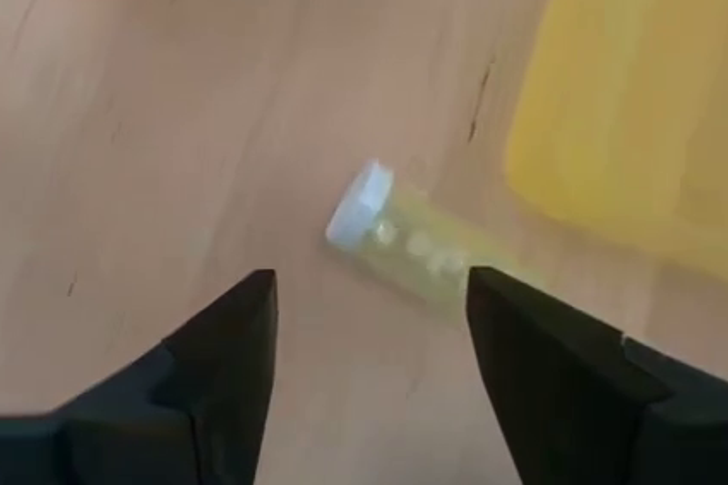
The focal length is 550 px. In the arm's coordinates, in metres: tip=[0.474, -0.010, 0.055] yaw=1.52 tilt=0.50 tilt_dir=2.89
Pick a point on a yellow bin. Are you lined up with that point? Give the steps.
Yellow bin: pixel (691, 141)
Spot straight below the gripper: (336, 294)
Gap right in the picture ≈ 0.122 m
Gap up in the picture ≈ 0.051 m
Picture right, in the arm's axes = (cos(yaw), sin(yaw)) = (cos(1.52), sin(1.52)) = (0.051, 0.999)
Picture up, in the arm's axes = (-sin(yaw), cos(yaw)) = (-0.999, 0.051)
Move = gap right × picture right + gap up × picture up = 0.122 × (0.051, 0.999) + 0.051 × (-0.999, 0.051) = (-0.045, 0.124) m
Target = tip + move = (0.474, -0.010) + (-0.045, 0.124) = (0.429, 0.114) m
Length of the move = √((-0.045)² + 0.124²) = 0.132 m
Lined up (within 0.02 m)? 0.132 ≥ 0.02, so no
